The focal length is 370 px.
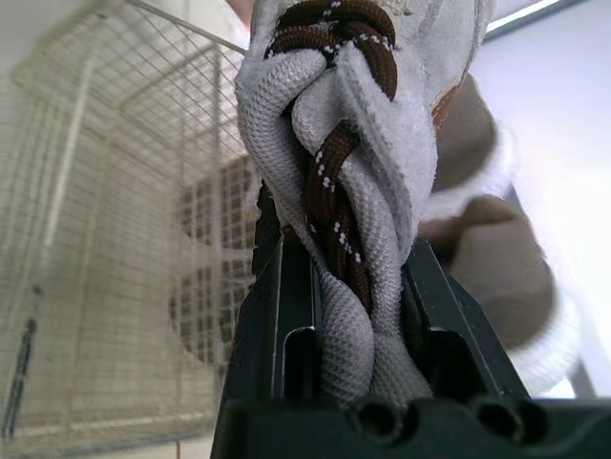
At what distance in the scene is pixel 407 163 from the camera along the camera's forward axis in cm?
6.0

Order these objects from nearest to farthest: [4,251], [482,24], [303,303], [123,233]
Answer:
[303,303] < [482,24] < [4,251] < [123,233]

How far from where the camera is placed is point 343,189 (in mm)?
63

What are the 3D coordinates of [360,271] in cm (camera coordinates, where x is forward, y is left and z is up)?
(6.3, -0.9, -0.7)

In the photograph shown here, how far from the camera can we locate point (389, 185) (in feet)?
0.198

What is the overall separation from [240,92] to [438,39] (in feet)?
0.160

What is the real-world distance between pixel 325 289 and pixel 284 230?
0.016 metres

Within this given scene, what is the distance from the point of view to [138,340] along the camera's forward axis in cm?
25.8

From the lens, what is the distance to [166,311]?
0.286m

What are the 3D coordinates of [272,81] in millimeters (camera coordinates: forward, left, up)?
(62, 6, 24)

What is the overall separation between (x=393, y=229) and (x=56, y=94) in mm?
299

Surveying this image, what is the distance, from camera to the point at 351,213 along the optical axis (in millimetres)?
63

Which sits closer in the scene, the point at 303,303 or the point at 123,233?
the point at 303,303

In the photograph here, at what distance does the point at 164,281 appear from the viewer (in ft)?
0.963

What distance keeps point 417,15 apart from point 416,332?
6.6 centimetres

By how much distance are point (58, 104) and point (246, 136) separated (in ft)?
0.889

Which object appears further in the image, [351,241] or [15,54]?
[15,54]

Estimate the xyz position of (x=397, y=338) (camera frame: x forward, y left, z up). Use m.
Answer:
(0.063, -0.015, -0.019)

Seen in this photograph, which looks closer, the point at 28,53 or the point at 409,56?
the point at 409,56

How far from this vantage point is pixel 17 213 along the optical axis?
217mm

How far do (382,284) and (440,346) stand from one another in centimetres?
1.3

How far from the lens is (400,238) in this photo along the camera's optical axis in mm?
64

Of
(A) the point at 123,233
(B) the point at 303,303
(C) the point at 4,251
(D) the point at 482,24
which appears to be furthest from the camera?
(A) the point at 123,233
